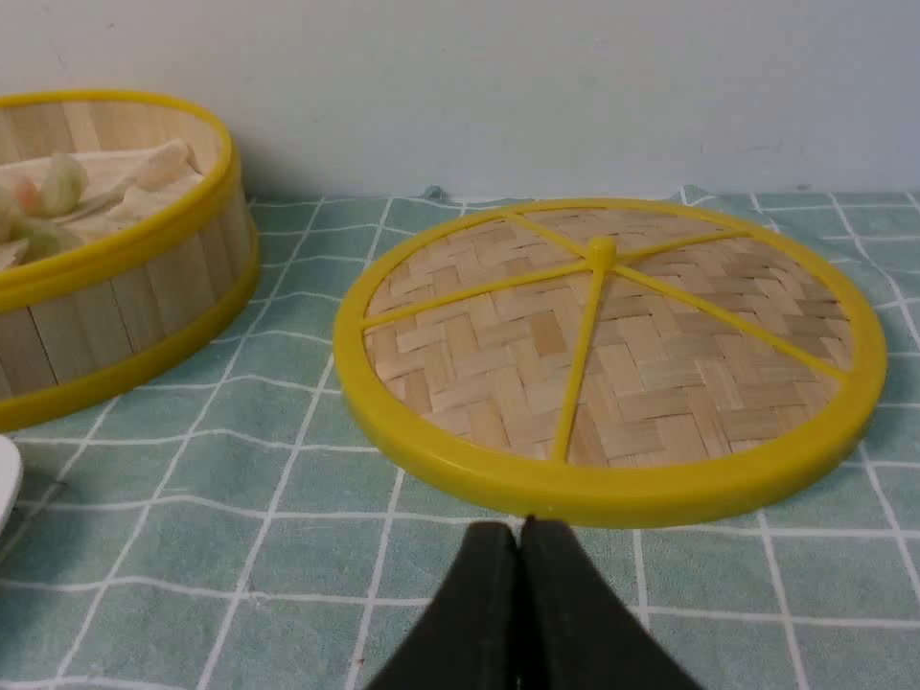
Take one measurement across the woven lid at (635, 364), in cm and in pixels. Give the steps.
True span: about 23.9 cm
Endpoints: (335, 364), (885, 364)
Span in pixels = 885 - 335 = 550 px
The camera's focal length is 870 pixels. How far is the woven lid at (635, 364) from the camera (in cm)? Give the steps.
Depth = focal length * true span / span in pixels = 870 * 23.9 / 550 = 37.8 cm
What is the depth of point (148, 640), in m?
0.289
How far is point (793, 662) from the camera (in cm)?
27.7
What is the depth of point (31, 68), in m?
0.530
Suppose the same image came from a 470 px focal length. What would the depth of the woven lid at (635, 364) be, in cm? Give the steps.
Depth = focal length * true span / span in pixels = 470 * 23.9 / 550 = 20.4 cm
